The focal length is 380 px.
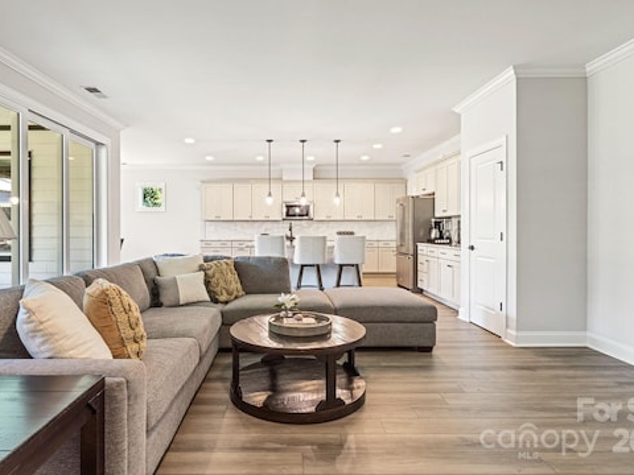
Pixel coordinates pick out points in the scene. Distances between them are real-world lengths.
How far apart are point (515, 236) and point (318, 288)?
9.87 ft

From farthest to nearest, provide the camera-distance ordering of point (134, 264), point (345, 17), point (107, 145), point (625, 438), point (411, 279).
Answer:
point (411, 279) → point (107, 145) → point (134, 264) → point (345, 17) → point (625, 438)

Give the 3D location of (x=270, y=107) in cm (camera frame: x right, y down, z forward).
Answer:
(-57, -154, 450)

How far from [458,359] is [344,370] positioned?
3.47 ft

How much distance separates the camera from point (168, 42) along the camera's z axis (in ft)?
9.64

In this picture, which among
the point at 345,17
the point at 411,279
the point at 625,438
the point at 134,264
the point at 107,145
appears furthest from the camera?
the point at 411,279

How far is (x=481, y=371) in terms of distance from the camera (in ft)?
10.2

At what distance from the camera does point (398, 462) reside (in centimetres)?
187

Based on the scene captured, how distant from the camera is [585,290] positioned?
3770 millimetres

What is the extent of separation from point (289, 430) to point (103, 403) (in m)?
1.15

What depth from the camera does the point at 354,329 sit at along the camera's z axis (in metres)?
2.66

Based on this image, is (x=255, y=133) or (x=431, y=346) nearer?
(x=431, y=346)

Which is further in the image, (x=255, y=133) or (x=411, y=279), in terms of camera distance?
(x=411, y=279)

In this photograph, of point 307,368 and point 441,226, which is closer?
point 307,368

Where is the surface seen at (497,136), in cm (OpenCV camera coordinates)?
(183, -103, 405)

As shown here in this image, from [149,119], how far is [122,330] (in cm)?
398

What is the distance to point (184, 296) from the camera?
337 centimetres

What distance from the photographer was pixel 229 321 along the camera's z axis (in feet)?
11.0

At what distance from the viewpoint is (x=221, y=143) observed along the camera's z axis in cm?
622

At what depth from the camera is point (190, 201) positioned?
8349 millimetres

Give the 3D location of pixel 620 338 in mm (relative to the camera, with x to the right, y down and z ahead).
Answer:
(2565, 860, 3448)

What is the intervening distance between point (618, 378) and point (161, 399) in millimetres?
3247

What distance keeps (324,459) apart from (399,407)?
738 mm
